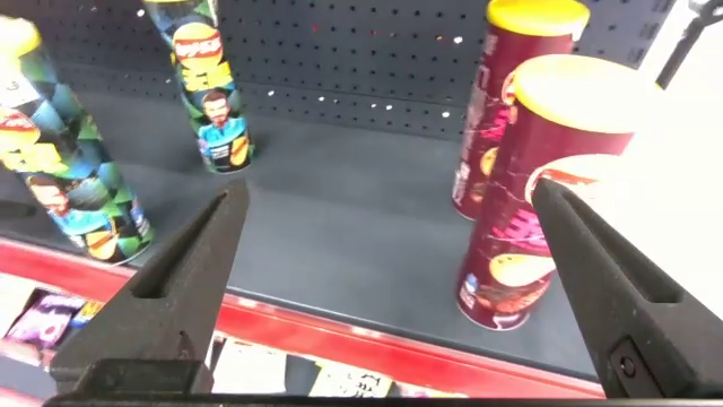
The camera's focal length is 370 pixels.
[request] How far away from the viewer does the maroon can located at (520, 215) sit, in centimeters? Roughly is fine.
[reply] 21
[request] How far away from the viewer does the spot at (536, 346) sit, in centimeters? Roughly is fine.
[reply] 30
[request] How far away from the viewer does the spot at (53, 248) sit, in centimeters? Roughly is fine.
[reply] 38
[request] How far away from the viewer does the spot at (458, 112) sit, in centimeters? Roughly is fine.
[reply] 48
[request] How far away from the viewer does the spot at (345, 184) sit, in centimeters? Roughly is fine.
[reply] 44
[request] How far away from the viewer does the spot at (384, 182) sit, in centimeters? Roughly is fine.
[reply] 45
